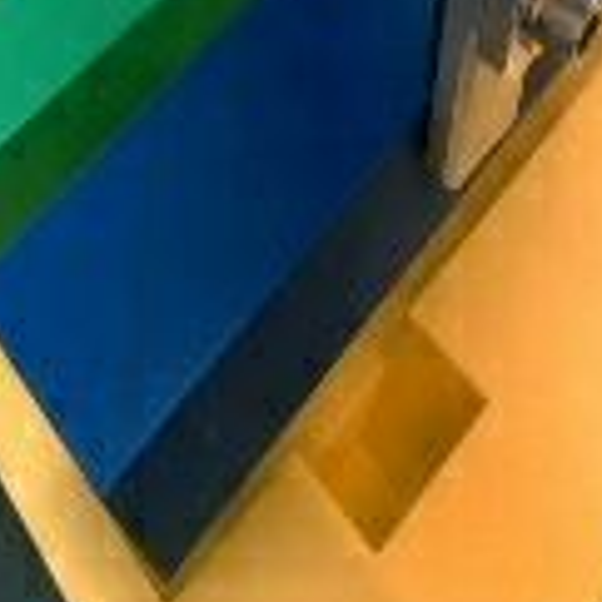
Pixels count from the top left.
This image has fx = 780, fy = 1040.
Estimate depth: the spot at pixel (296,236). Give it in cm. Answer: 11.8 cm
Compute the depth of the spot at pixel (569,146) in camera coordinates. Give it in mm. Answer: 179 mm
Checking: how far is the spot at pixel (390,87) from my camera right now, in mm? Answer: 129 mm
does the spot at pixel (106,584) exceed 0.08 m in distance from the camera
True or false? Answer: true
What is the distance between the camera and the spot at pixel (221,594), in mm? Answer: 152 mm
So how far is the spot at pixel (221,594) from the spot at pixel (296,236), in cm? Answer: 6.1 cm
